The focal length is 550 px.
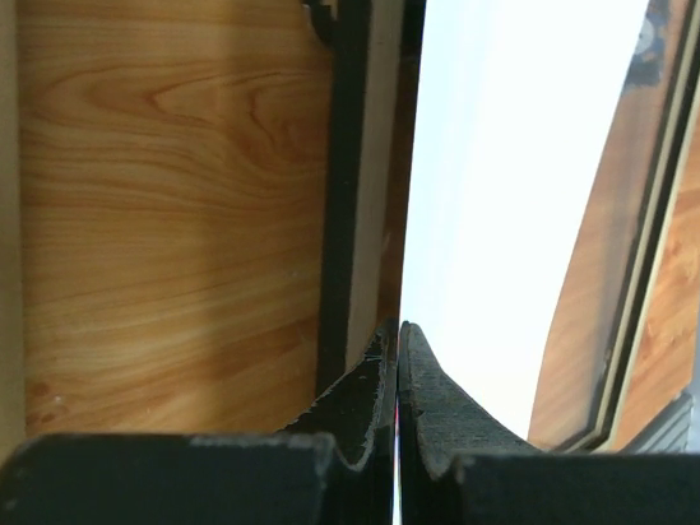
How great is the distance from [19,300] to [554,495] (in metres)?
0.199

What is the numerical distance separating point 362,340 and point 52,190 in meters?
0.125

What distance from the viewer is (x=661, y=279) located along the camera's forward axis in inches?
21.73

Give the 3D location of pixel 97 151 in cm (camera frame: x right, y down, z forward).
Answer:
(-8.6, -3.8, 19.8)

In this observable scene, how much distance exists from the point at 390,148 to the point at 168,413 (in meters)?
0.140

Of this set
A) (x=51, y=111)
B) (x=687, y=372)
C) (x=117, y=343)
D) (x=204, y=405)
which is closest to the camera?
(x=51, y=111)

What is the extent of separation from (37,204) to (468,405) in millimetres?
163

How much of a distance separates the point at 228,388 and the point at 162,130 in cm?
11.1

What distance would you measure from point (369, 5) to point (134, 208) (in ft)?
0.363

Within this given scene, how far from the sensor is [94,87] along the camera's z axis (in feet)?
0.637

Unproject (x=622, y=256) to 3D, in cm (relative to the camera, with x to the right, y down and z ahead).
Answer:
(23.5, -0.5, 45.4)

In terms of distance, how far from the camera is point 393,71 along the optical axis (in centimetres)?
20.2

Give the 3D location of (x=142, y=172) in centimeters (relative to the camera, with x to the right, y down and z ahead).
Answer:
(-7.5, -3.3, 20.9)

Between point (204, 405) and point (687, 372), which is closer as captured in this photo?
point (204, 405)

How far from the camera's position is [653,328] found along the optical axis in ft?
1.842

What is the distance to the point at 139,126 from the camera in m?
0.205

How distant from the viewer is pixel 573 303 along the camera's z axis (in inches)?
16.78

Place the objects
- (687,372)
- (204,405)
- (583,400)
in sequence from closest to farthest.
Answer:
(204,405), (583,400), (687,372)

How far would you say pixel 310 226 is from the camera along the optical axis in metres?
0.259

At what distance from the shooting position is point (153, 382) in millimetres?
225

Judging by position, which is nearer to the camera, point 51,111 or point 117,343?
point 51,111

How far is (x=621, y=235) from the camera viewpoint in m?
0.436

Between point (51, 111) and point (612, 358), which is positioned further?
point (612, 358)
